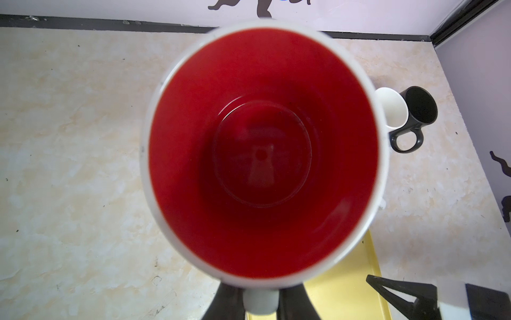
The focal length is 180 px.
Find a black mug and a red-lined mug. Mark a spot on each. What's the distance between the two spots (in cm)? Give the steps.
Black mug: at (423, 110), depth ≈ 38.7 cm
Red-lined mug: at (300, 191), depth ≈ 11.7 cm
Gap in the image plane ≈ 34.8 cm
Depth gap = 38.7 - 11.7 = 27.0 cm
Total distance = √(gap in the image plane² + depth gap²) = √(34.8² + 27.0²) = 44.0 cm
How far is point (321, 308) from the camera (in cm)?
33.1
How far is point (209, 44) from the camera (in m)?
0.064
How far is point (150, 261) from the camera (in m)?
0.305
